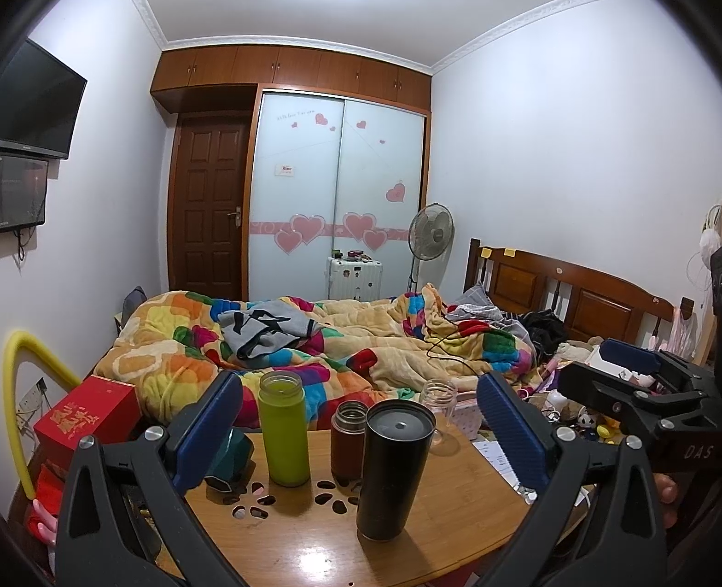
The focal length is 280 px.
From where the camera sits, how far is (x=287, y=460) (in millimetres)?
333

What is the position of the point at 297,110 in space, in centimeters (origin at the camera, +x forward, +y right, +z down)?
(194.5, -52.5, -150.6)

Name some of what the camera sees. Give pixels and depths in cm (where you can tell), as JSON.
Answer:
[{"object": "tall black cup", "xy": [394, 470], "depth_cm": 21.8}, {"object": "wooden table", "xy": [315, 548]}, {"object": "clear glass jar", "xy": [438, 410]}, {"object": "green bottle", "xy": [285, 428], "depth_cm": 32.1}, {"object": "colourful blanket", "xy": [361, 345]}, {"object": "brown bottle", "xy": [348, 440], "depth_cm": 35.0}]

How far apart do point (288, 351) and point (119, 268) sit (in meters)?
1.765

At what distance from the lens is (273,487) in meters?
0.338

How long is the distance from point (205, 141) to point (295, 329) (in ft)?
8.107

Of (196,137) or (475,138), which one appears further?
(196,137)

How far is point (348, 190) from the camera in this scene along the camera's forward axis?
2264 millimetres

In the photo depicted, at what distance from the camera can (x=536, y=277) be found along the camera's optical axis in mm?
1319

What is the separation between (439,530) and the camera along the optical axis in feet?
0.899

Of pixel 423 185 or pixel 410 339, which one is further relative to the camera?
pixel 423 185

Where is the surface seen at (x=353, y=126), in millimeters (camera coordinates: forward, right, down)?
(2109, -60, -1416)

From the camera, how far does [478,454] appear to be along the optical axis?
1.413ft

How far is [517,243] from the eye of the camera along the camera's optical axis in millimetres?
1469

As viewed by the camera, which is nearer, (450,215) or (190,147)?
(450,215)

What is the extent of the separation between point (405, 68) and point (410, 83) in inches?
6.80

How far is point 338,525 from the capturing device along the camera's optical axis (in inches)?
11.19

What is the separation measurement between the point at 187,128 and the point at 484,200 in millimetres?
2838
